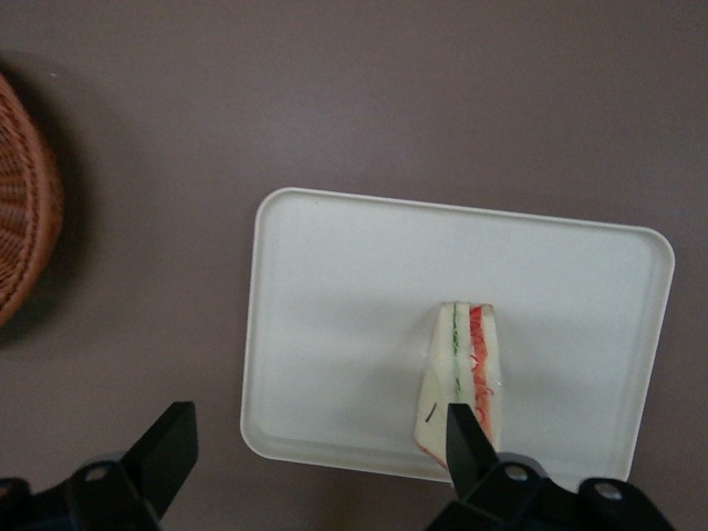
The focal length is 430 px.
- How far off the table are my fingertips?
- 24.4 centimeters
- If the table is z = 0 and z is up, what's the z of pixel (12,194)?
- 1.6 centimeters
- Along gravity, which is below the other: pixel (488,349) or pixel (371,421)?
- pixel (371,421)
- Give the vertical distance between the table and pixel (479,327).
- 2.5 centimeters
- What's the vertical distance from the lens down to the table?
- 39.9 centimeters
